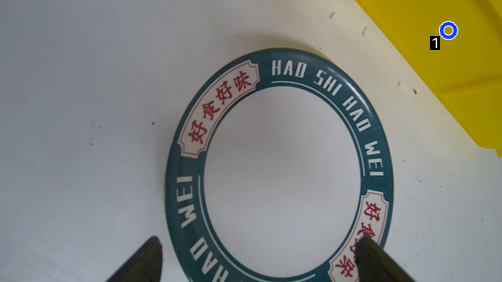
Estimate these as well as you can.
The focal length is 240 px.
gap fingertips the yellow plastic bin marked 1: 22.9 centimeters
